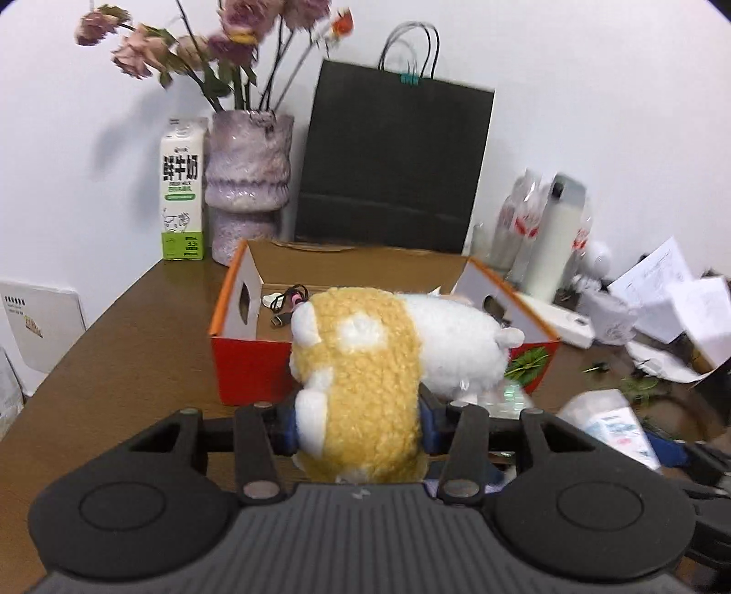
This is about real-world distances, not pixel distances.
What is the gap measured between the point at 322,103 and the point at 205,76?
0.559ft

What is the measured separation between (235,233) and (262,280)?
0.10 metres

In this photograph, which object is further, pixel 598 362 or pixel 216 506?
pixel 598 362

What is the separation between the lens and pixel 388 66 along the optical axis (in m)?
0.46

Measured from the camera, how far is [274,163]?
442 mm

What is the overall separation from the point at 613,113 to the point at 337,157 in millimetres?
581

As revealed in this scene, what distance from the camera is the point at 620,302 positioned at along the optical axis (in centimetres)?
47.2

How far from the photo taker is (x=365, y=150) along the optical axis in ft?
1.44

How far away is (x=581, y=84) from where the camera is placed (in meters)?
0.45

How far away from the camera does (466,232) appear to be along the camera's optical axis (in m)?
0.49

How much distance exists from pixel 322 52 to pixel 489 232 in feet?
1.45

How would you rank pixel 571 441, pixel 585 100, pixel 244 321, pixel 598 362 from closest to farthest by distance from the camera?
pixel 571 441 < pixel 244 321 < pixel 598 362 < pixel 585 100

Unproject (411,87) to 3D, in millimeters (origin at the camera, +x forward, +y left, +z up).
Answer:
(403, -69, 305)

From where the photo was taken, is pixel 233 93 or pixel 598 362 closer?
pixel 233 93

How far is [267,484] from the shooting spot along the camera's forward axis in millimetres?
61

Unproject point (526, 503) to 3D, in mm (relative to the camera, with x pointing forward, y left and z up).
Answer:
(51, -31, -37)

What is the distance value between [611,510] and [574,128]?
696 mm

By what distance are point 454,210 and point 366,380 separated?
41.1 centimetres

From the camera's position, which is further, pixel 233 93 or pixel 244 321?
pixel 233 93

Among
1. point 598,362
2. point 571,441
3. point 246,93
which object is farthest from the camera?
point 598,362

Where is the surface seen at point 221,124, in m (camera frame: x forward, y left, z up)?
(0.396, 0.195, 0.251)

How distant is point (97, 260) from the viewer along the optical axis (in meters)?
0.59

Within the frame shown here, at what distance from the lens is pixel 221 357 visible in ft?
0.78
